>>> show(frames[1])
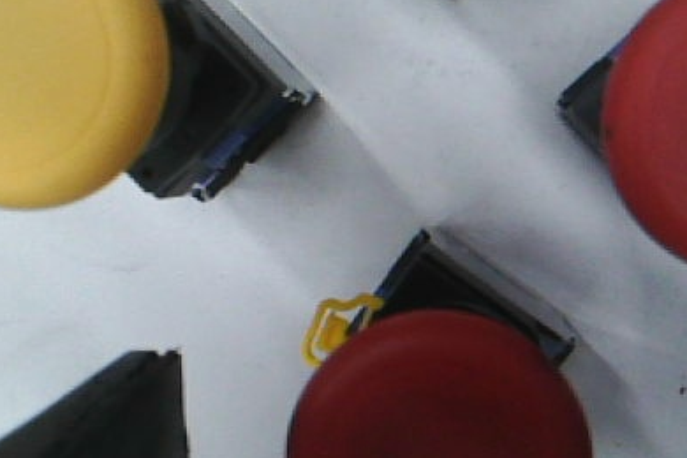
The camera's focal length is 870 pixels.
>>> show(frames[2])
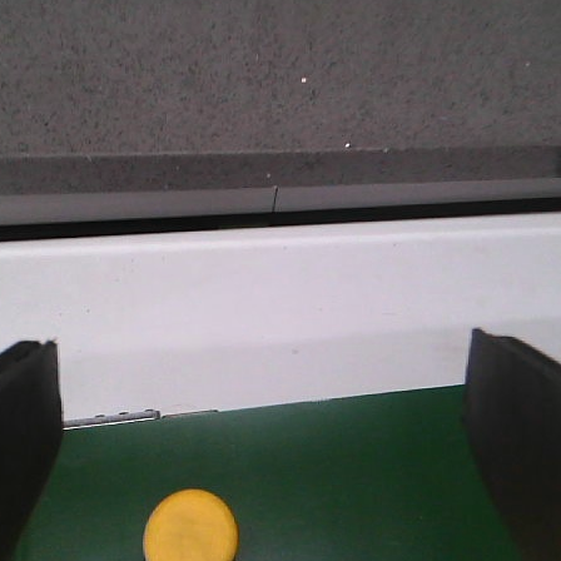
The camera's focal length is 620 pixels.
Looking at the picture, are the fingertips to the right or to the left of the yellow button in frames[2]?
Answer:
Right.
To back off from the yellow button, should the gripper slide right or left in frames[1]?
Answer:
Right.
